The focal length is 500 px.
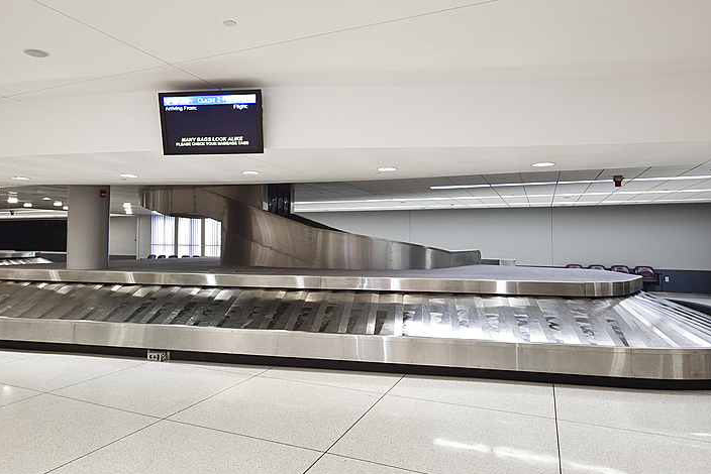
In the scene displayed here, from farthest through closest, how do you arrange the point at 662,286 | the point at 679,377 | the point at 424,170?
the point at 662,286 → the point at 424,170 → the point at 679,377

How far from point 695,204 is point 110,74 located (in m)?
22.0

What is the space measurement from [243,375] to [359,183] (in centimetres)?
779

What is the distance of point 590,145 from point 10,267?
403 inches

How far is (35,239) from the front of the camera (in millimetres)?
33887

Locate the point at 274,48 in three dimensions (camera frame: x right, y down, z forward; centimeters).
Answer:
(-76, -175, 452)

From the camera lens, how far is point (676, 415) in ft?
16.7

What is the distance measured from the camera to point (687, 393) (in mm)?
5846

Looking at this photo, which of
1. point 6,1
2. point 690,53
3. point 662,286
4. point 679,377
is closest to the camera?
point 6,1

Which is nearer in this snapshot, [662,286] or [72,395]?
[72,395]

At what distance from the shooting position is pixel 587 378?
6066mm

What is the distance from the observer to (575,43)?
4546 mm

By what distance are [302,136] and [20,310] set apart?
5.93m

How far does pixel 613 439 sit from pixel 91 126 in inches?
252

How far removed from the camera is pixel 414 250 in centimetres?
1149

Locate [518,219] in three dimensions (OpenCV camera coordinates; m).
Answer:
(7.17, -0.81, 22.92)

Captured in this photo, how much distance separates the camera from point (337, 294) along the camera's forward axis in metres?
7.79

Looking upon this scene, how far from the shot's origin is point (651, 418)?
4.97 meters

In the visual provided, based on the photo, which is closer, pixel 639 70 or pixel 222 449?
pixel 222 449

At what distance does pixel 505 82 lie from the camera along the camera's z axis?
5525 millimetres

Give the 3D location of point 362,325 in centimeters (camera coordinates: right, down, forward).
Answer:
(7, 120, 687)

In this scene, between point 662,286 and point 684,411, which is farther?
point 662,286

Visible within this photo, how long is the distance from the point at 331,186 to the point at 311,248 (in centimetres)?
380
